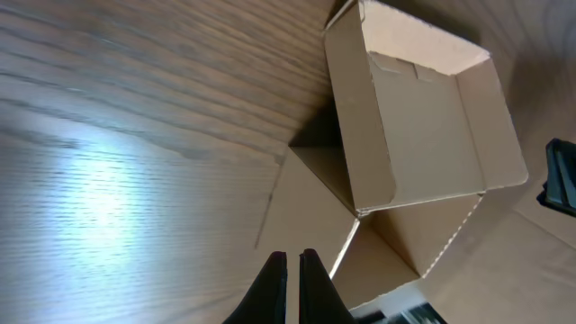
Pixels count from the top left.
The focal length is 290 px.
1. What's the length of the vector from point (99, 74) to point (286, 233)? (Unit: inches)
7.4
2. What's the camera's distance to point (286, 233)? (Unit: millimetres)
271
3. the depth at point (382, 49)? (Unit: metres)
0.253
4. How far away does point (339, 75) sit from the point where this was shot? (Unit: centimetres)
20.7
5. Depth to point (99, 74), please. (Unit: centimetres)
16.3
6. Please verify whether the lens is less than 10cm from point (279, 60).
nope
